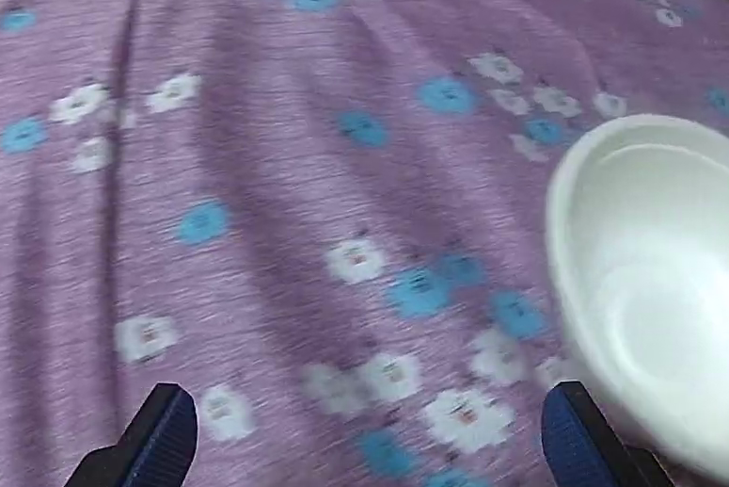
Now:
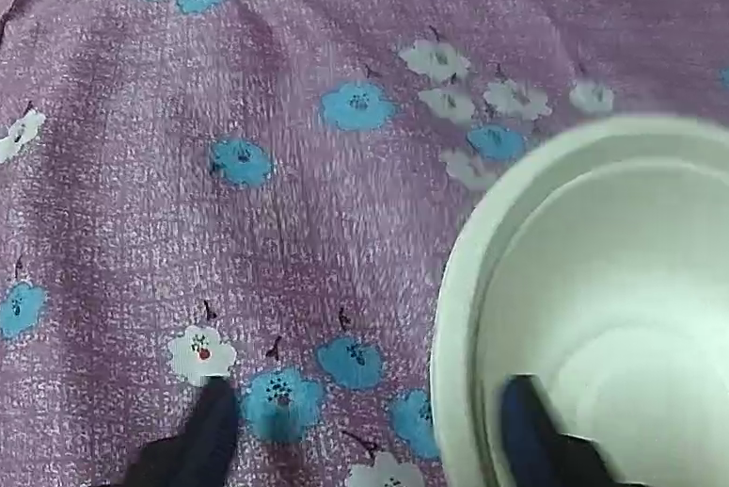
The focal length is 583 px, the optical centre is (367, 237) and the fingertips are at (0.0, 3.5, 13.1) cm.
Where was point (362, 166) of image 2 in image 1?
[455, 139]
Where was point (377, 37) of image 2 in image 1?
[453, 46]
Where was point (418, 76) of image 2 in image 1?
[486, 78]
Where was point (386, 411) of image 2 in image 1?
[489, 303]
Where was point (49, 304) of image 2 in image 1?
[231, 219]
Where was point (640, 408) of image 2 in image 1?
[652, 319]
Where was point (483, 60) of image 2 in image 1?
[530, 70]
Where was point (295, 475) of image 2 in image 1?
[436, 339]
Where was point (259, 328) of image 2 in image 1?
[402, 240]
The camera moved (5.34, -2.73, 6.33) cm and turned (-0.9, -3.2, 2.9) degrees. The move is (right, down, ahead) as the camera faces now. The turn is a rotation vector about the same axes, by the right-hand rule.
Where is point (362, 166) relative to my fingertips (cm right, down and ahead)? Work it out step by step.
Match in image 1: (455, 139)
Lens distortion: small
With the camera's turn undone = (455, 139) rotated by (0.9, 3.2, -2.9) degrees = (484, 123)
Disparity in x = 484 - 362 = 122 px
Pixels from centre = 484 - 367 = 117 px
Depth = (focal length * move right - pixels from centre * move ahead) / disparity = (583 * 5.34 - 117 * 6.33) / 122 = (3113.22 - 740.61) / 122 = 2372.61 / 122 = 19.4 cm
Right of the camera = (x - centre x) * depth / focal length = (362 - 367) * 19.4 / 583 = -0.2 cm
Down from the camera = (y - centre y) * depth / focal length = (166 - 237) * 19.4 / 583 = -2.4 cm
Offset = (right, down, depth) - fingertips = (-0.2, -2.4, 19.4) - (0.0, 3.5, 13.1) = (-0.2, -5.9, 6.3) cm
If I closed now, would that point be between the fingertips? no
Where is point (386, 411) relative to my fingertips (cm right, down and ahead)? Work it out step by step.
Match in image 1: (489, 303)
Lens distortion: small
With the camera's turn undone = (489, 303) rotated by (0.9, 3.2, -2.9) degrees = (526, 287)
Disparity in x = 526 - 386 = 140 px
Pixels from centre = 526 - 367 = 159 px
Depth = (focal length * move right - pixels from centre * move ahead) / disparity = (583 * 5.34 - 159 * 6.33) / 140 = (3113.22 - 1006.47) / 140 = 2106.75 / 140 = 15.0 cm
Right of the camera = (x - centre x) * depth / focal length = (386 - 367) * 15.0 / 583 = 0.5 cm
Down from the camera = (y - centre y) * depth / focal length = (411 - 237) * 15.0 / 583 = 4.5 cm
Offset = (right, down, depth) - fingertips = (0.5, 4.5, 15.0) - (0.0, 3.5, 13.1) = (0.5, 1.0, 1.9) cm
If I closed now, would that point be between the fingertips? no
